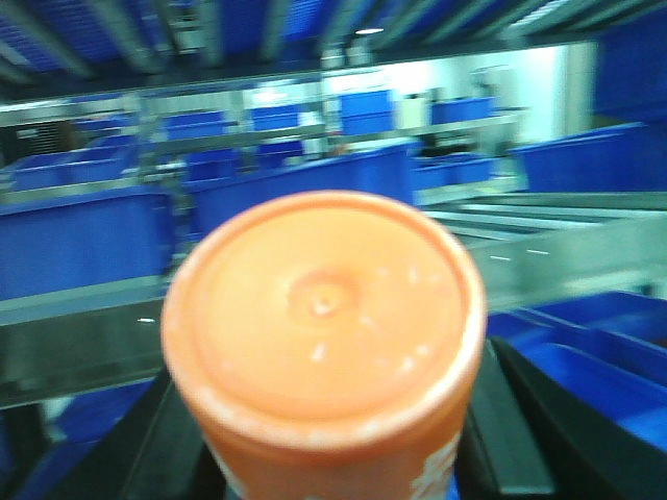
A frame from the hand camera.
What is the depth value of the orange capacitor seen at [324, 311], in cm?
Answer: The camera is 8.2 cm from the orange capacitor seen at [324, 311].
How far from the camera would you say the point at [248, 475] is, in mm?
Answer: Roughly 77 mm from the viewpoint.
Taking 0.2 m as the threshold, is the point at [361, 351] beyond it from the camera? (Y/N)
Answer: N
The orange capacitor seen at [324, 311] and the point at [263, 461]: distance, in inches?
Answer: I get 0.9 in.
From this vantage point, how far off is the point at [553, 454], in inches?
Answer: 3.2 in, roughly.
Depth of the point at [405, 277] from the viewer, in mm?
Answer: It's roughly 85 mm from the lens.
